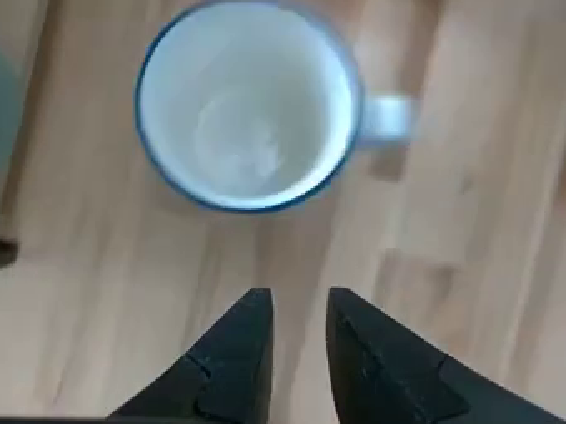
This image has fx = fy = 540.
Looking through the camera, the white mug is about three hundred four millimetres away.
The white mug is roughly eighty-four millimetres across.
